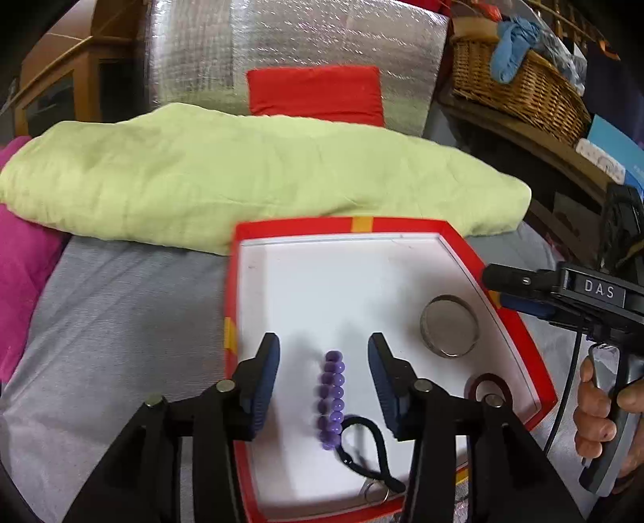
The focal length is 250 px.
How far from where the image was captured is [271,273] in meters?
0.24

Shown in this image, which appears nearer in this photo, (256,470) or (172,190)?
(256,470)

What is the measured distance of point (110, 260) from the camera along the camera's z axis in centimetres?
21.9

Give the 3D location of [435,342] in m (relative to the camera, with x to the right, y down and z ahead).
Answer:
(0.100, 0.058, 0.195)

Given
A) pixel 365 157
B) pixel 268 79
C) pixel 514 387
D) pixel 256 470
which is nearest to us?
pixel 256 470

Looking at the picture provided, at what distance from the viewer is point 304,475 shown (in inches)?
4.80

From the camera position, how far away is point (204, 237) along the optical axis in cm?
23.0

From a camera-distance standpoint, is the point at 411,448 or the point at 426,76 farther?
the point at 426,76

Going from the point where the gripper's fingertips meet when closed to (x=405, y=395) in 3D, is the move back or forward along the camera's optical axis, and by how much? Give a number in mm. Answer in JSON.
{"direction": "back", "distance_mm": 57}

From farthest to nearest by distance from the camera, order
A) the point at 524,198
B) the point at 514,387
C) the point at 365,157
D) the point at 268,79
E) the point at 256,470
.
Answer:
the point at 268,79, the point at 524,198, the point at 365,157, the point at 514,387, the point at 256,470

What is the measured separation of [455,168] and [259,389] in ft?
1.34

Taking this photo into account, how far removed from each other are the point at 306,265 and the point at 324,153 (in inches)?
5.48

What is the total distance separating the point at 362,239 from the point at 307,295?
0.10 meters

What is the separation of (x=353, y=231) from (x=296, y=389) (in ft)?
0.60

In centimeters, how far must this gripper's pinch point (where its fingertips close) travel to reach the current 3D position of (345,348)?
6.6

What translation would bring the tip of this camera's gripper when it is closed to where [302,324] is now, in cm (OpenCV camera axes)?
(-1.6, 0.5, 7.1)

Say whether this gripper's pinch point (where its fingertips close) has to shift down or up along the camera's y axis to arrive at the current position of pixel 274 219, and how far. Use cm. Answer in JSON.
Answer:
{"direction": "up", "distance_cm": 9.4}

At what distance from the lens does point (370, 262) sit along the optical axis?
10.17 inches

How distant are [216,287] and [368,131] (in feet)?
1.04

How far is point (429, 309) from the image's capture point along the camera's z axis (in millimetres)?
220

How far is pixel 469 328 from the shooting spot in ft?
0.69

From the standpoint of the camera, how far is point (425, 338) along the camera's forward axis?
19.7 cm

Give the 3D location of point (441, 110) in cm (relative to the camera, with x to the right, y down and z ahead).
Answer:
(46.8, -64.3, 71.8)

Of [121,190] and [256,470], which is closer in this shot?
[256,470]

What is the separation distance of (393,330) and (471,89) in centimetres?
70.2

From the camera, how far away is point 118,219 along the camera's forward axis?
17.7 cm

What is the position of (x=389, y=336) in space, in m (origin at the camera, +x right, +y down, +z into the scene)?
(0.058, 0.051, 0.199)
